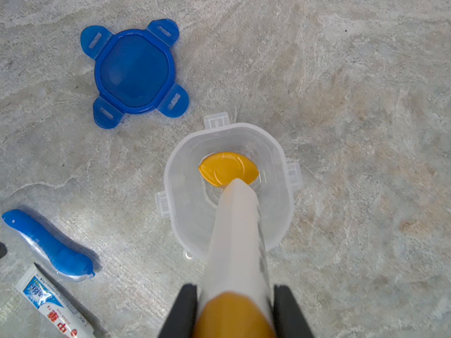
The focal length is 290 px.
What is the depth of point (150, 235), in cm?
31.2
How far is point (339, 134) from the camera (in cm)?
32.7
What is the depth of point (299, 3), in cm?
33.6
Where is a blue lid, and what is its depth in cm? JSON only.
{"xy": [138, 88], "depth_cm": 31.6}
